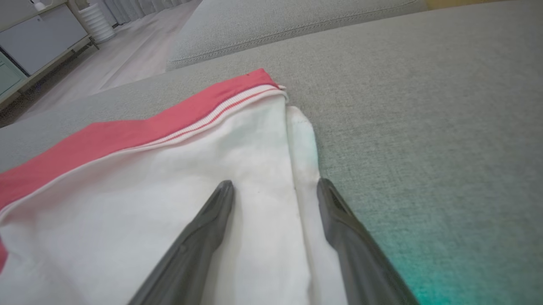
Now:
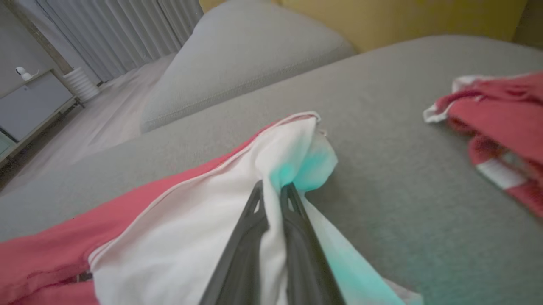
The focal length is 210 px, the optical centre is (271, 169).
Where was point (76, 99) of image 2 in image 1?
[90, 38]
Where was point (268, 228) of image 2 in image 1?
moved
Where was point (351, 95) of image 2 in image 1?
[474, 41]
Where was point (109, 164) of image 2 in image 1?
[139, 94]
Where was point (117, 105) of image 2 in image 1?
[133, 50]
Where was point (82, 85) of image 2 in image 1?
[97, 24]
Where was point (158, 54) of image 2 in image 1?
[180, 1]
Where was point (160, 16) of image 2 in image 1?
out of view
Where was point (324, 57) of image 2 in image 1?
[395, 9]
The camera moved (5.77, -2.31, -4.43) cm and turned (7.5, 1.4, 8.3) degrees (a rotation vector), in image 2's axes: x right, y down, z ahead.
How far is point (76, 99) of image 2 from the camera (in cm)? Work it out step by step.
In image 1: (90, 38)
Lens distortion: too large to triangulate
Estimated depth ≈ 231.3 cm
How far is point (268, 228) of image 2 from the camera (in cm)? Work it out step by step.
In image 1: it moved, so can't triangulate
Estimated depth ≈ 7.9 cm
